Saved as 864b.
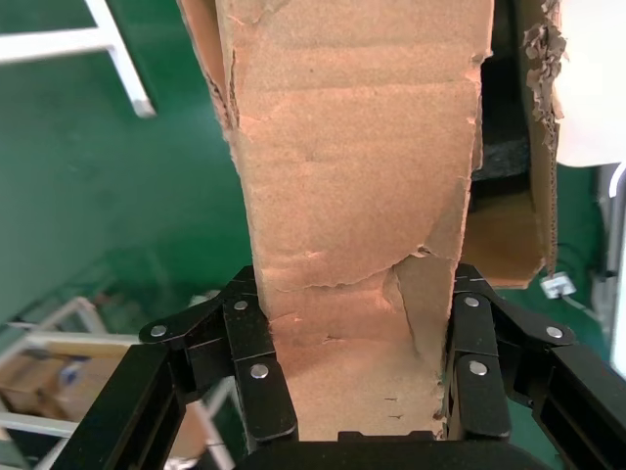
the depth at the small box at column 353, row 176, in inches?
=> Around 4.0 inches
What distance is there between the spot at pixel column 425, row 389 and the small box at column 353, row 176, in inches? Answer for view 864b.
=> Around 2.7 inches
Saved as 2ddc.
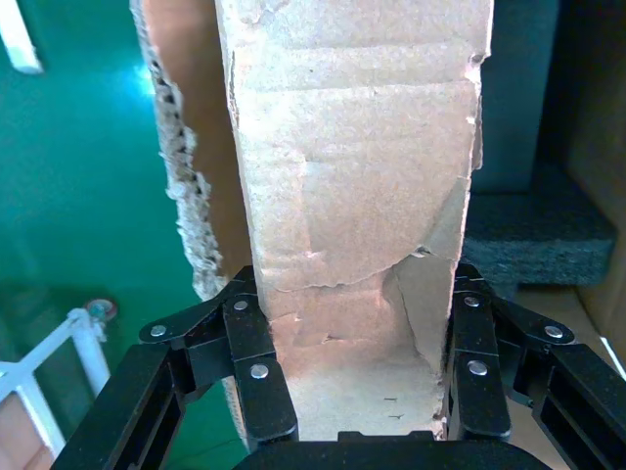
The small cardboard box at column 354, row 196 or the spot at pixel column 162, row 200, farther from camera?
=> The spot at pixel column 162, row 200
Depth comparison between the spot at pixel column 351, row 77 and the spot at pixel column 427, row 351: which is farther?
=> The spot at pixel column 427, row 351
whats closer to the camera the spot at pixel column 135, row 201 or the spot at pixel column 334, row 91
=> The spot at pixel column 334, row 91
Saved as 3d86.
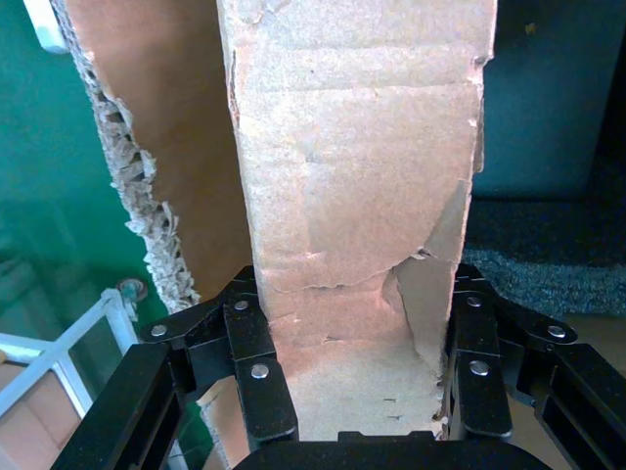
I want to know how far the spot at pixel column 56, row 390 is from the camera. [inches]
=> Around 40.2 inches
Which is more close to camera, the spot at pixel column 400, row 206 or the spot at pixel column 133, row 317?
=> The spot at pixel column 400, row 206
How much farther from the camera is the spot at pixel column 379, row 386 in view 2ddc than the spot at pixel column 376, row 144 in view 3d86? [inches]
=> 1.2 inches
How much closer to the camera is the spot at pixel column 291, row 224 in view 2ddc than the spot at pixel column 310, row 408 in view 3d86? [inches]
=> 1.0 inches
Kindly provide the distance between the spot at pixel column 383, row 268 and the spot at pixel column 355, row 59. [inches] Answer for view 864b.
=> Around 2.0 inches
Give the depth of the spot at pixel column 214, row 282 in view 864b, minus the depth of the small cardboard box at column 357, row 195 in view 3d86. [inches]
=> 56.8 inches
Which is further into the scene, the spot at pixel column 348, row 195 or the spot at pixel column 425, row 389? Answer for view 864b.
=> The spot at pixel column 425, row 389
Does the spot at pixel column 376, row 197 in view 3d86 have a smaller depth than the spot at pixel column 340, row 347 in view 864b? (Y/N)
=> Y
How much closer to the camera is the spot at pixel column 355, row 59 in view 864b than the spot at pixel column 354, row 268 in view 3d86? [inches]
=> 0.8 inches
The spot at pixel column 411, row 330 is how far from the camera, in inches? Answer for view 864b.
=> Around 4.7 inches
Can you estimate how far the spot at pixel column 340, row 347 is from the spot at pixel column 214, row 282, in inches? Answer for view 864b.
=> Around 58.1 inches
